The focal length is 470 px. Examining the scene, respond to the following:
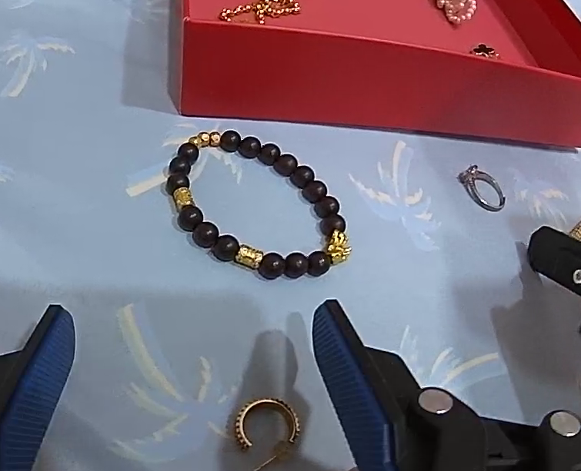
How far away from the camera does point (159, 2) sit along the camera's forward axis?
23.1cm

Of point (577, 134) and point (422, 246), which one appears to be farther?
point (577, 134)

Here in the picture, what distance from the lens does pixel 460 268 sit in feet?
0.58

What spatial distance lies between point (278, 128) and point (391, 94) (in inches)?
1.99

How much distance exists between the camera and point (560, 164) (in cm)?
24.0

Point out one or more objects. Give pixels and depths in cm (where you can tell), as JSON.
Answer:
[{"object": "gold chain", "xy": [264, 8]}, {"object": "red box", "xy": [383, 87], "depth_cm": 18.6}, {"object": "silver ring", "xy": [483, 188]}, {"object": "dark bead bracelet", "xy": [256, 217]}, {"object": "gold hoop earring", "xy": [265, 426]}]

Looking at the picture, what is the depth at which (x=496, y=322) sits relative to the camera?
16.6cm

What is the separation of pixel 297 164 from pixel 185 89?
5.3 centimetres

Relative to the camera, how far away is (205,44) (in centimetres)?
15.7

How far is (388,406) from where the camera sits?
0.08 meters

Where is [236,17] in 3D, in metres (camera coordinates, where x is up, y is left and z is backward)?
(0.114, 0.025, -0.229)

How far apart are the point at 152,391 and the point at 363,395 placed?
0.200 ft

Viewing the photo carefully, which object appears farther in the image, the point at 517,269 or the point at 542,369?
the point at 517,269

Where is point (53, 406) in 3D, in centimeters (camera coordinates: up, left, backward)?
(-4.1, 5.1, -9.3)

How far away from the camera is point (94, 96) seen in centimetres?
18.1

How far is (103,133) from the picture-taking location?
17.1cm

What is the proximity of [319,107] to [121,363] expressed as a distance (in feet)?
0.42

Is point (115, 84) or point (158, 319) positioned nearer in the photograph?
point (158, 319)
